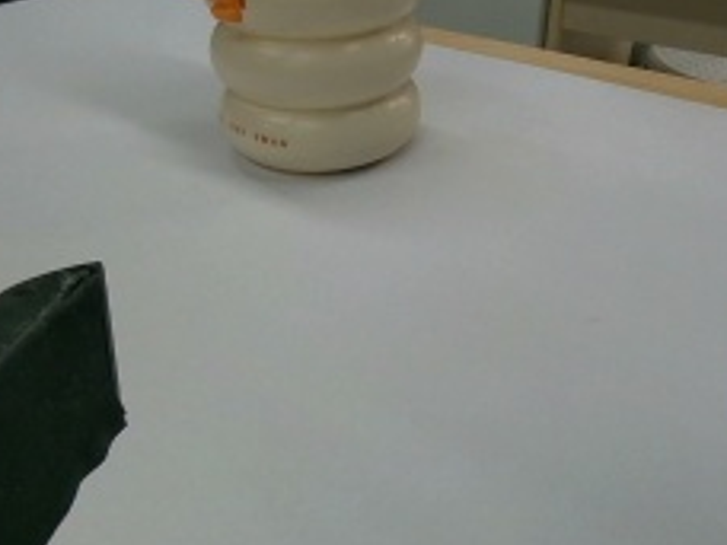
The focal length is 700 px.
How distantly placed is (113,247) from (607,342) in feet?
0.646

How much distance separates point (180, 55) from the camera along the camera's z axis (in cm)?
48.7

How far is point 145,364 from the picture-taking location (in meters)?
0.230

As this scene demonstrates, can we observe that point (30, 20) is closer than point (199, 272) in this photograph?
No

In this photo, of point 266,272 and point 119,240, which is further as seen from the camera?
point 119,240

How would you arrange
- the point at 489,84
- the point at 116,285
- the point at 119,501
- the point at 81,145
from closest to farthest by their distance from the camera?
the point at 119,501, the point at 116,285, the point at 81,145, the point at 489,84

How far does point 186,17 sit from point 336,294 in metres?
0.397

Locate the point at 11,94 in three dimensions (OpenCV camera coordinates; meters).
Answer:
(-0.221, -0.112, 0.431)

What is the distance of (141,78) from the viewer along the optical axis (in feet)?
1.472

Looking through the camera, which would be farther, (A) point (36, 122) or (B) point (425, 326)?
(A) point (36, 122)

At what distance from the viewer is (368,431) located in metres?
0.205

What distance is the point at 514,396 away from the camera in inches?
8.46

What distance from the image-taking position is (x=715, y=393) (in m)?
0.213

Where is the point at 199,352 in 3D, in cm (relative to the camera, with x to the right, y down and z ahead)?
(-5.5, 2.7, 23.4)

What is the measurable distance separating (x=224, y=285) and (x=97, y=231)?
73 millimetres

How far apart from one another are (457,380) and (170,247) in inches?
5.34

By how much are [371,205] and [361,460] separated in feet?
0.466

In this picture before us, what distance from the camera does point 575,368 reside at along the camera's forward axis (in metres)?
0.225

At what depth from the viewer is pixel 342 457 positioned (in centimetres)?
19.8

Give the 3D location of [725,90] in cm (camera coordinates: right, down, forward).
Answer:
(24.7, -12.4, 46.4)

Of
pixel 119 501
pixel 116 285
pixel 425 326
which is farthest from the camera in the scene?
pixel 116 285

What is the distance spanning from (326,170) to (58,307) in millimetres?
258

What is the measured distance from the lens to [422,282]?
263mm
